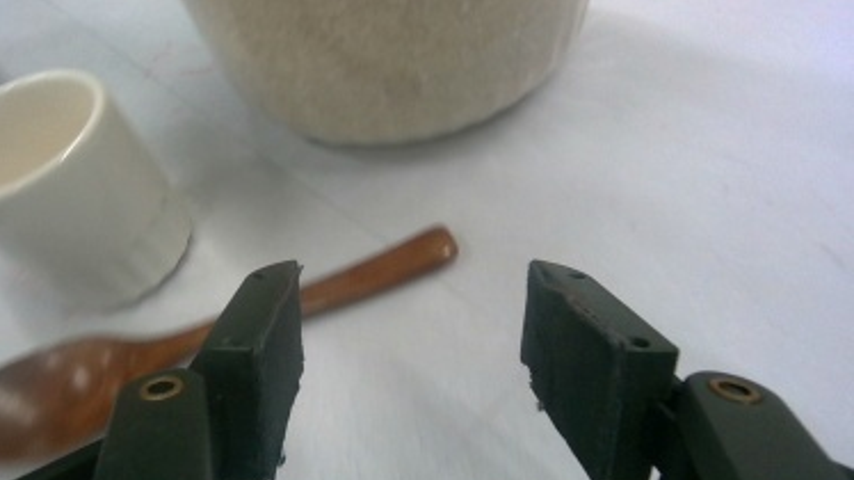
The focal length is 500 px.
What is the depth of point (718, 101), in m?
0.20
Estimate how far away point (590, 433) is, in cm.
7.6
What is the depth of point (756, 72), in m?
0.21
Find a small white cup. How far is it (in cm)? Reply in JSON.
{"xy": [71, 158], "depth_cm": 14.7}
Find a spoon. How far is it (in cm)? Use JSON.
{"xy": [33, 410], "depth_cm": 16.8}
